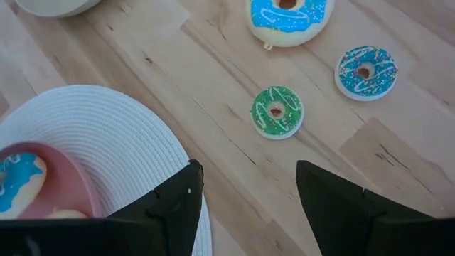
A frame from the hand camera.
Query: Along the tool's pointing axis, how far past the tip is the tiny green donut seen at (277, 111)? (in millimetres) Answer in JSON.
Result: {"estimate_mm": 116}
Query: What's the sideways correction so the jaws line up with the tiny blue donut seen at (365, 71)? (in millimetres) Answer in JSON. Count left as positive.
Result: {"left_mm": -109}
Query: In the gripper's frame of reference, is the tiny blue donut seen at (365, 71) up or down from the jaws' axis, and how much? (in millimetres) Answer in JSON. Count down as positive.
Result: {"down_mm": -34}
